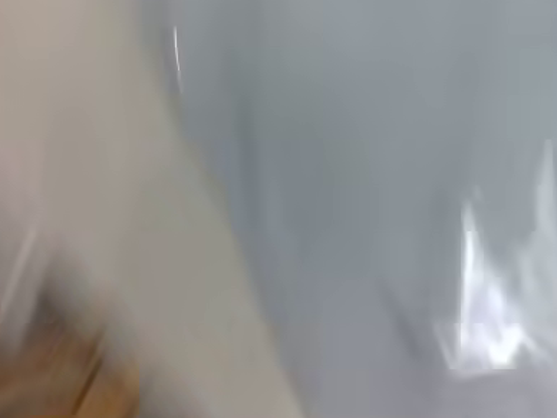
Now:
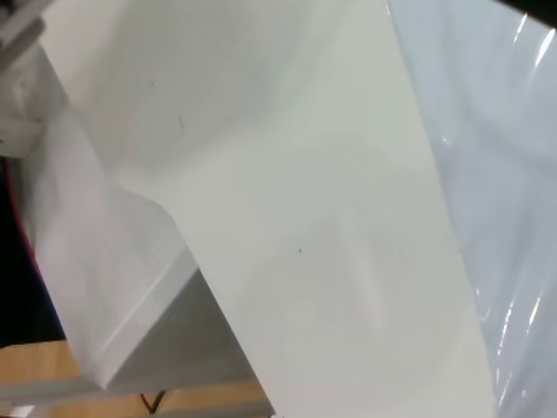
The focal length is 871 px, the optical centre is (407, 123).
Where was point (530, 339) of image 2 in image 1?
[185, 83]
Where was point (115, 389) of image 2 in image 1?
[37, 344]
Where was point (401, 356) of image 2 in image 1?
[101, 151]
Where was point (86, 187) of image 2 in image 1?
out of view
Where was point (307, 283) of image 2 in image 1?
[14, 123]
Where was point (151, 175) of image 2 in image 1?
out of view
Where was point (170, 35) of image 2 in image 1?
out of view
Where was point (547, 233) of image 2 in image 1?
out of view
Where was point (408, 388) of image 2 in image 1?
[115, 177]
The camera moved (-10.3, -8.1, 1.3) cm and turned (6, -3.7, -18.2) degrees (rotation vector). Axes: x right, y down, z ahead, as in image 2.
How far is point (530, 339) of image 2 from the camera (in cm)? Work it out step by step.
Same point in image 1: (185, 83)
Lens distortion: small
Corrected for the turn = (185, 83) rotated by (-6, 3.7, 18.2) degrees = (253, 115)
Parallax in x = 253 - 530 = -277 px
Pixels from centre = 253 - 407 = -154 px
Depth = (focal length · move right - pixels from centre · move ahead) / parallax = (871 · (-10.3) - (-154) · 1.3) / (-277) = (-8971.3 - (-200.2)) / (-277) = -8771.1 / (-277) = 31.7 cm
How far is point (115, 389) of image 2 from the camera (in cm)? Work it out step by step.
Same point in image 1: (37, 344)
Lens distortion: small
Corrected for the turn = (37, 344) rotated by (-6, 3.7, 18.2) degrees = (29, 315)
Parallax in x = 29 - 115 = -86 px
Pixels from centre = 29 - 407 = -378 px
Depth = (focal length · move right - pixels from centre · move ahead) / parallax = (871 · (-10.3) - (-378) · 1.3) / (-86) = (-8971.3 - (-491.4)) / (-86) = -8479.9 / (-86) = 98.6 cm
